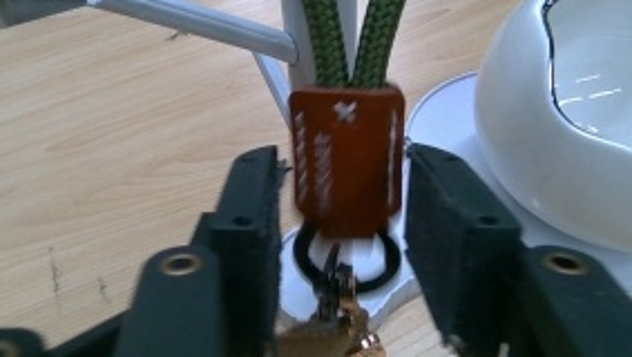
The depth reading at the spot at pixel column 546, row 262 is 2.8 inches.
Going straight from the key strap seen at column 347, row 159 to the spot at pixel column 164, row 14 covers 2.0 inches.
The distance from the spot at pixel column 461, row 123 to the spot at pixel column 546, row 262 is 9.2 inches.
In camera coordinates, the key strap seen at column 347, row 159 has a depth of 3.8 inches.
